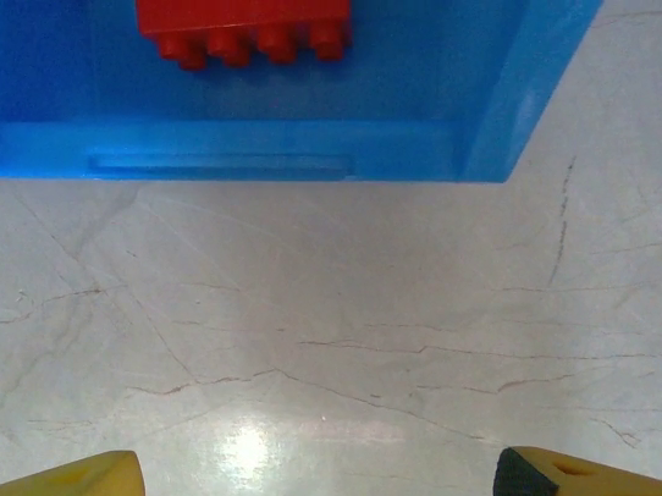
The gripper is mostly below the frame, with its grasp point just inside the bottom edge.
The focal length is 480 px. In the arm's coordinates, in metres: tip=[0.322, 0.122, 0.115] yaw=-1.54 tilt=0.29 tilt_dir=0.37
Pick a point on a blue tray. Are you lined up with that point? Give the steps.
Blue tray: at (233, 154)
Spot straight below the gripper: (343, 334)
Error right in the picture ~ -0.026 m
Error up in the picture ~ 0.065 m
Picture right, in the arm's axes = (cos(yaw), sin(yaw)) = (cos(-1.54), sin(-1.54)) = (0.031, -1.000)
Picture up, in the arm's axes = (-sin(yaw), cos(yaw)) = (1.000, 0.031)
Move = error right * picture right + error up * picture up = -0.026 * (0.031, -1.000) + 0.065 * (1.000, 0.031) = (0.064, 0.028) m
New position = tip + move = (0.322, 0.122) + (0.064, 0.028) = (0.386, 0.150) m
Distance to move = sqrt(0.064**2 + 0.028**2) = 0.070 m
Lined up (within 0.02 m)? 0.070 >= 0.02, so no
